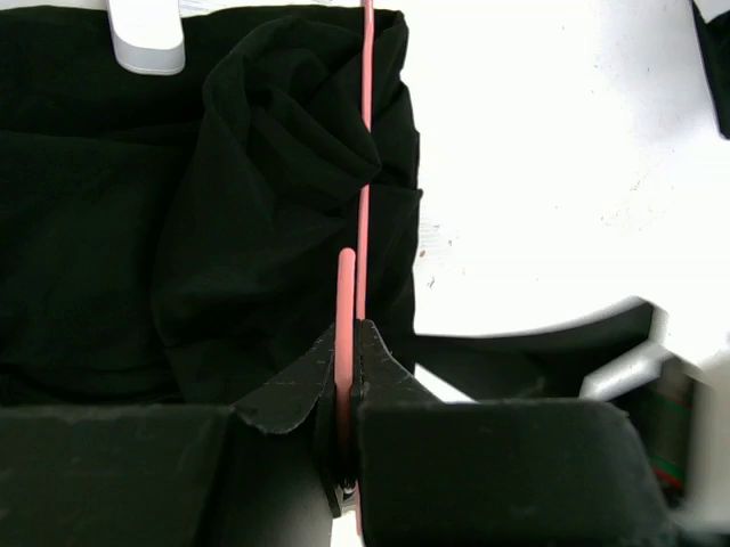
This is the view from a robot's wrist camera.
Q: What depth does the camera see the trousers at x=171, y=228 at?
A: Depth: 0.234 m.
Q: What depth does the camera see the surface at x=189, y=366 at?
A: Depth: 0.242 m.
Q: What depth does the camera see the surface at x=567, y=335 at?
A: Depth: 0.196 m.
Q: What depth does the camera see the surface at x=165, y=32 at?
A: Depth: 0.209 m.
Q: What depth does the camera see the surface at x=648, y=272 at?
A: Depth: 0.450 m.
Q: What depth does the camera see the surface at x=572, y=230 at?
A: Depth: 0.387 m.
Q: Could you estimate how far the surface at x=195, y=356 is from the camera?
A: About 0.243 m.
